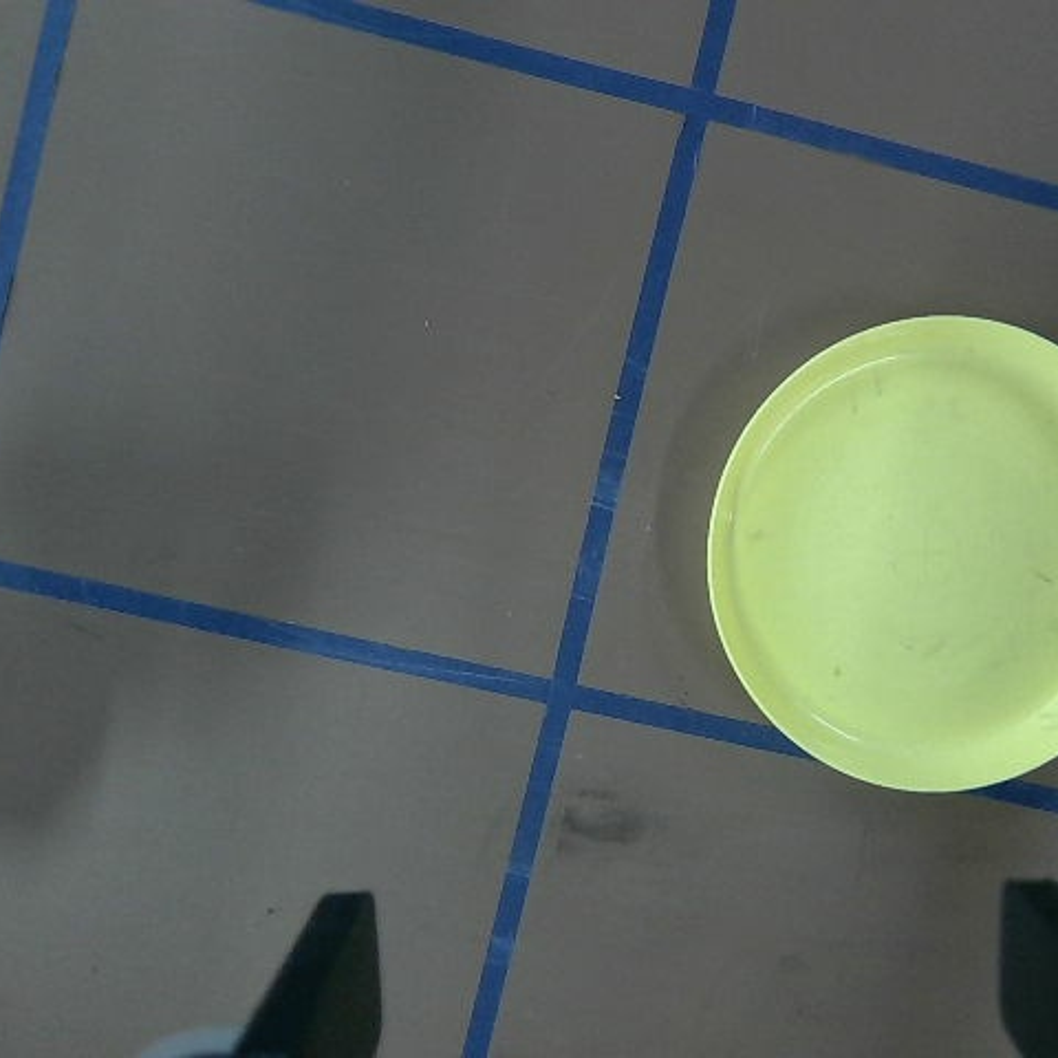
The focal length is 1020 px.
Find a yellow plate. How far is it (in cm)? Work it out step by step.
Location: (940, 534)
Edges: (940, 318), (940, 790)
Size in pixels = 790 - 318 = 472 px
Real size: about 18.4 cm
Distance = focal length * real size / size in pixels = 1020 * 18.4 / 472 = 39.8 cm
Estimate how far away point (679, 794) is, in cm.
41.0
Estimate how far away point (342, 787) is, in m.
0.401
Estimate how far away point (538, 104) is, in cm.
39.0
